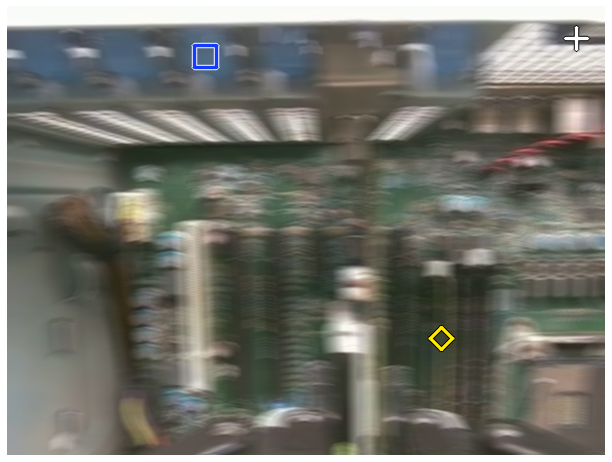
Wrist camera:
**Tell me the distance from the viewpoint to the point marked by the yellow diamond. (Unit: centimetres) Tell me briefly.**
Looks like 22.5 centimeters.

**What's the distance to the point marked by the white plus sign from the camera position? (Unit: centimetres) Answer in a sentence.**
It's roughly 10.7 centimeters from the lens.

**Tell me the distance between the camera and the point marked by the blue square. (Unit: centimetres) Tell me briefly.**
11.8 centimeters from the camera.

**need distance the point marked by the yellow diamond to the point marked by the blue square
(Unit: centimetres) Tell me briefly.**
Straight line: 17.2 centimeters.

